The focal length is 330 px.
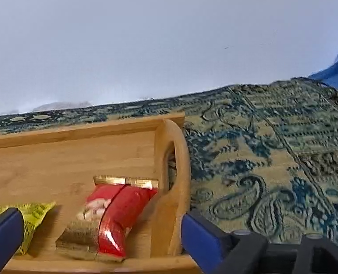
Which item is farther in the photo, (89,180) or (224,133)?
(224,133)

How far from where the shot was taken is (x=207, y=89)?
0.658 metres

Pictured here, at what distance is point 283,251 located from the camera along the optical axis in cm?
8.8

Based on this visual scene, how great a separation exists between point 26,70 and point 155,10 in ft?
0.955

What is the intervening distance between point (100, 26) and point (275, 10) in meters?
0.343

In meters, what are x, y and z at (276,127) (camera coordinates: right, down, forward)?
(0.148, -0.012, 0.434)

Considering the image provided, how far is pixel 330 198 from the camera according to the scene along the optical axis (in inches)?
11.68

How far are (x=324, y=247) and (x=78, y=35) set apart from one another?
1.975 feet

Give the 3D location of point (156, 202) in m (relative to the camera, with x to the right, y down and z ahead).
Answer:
(-0.011, 0.061, 0.306)

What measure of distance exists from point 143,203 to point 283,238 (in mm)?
125

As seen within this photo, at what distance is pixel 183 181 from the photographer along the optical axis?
0.928 ft

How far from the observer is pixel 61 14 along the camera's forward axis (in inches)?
22.67

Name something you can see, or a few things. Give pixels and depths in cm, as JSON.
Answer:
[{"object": "patterned cloth", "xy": [306, 171], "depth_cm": 33.9}, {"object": "yellow packet", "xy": [32, 218], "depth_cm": 27.8}, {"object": "tray", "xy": [41, 171], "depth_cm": 37.9}, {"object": "red packet", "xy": [114, 215], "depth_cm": 24.7}]

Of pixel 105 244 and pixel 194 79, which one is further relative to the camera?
pixel 194 79

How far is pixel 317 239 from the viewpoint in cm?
8.9

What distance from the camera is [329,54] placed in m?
0.634

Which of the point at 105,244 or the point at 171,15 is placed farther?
the point at 171,15

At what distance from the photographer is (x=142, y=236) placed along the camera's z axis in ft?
0.884
